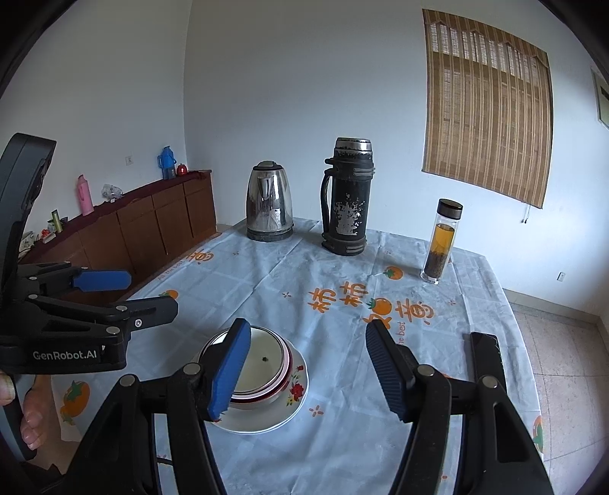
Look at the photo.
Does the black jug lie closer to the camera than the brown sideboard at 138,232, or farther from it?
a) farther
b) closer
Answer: b)
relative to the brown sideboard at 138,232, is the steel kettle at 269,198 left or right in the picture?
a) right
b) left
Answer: a)
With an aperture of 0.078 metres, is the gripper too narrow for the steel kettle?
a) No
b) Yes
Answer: b)
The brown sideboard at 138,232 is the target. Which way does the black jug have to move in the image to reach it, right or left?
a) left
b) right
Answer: a)
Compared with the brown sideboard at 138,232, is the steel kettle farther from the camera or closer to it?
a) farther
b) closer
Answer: b)
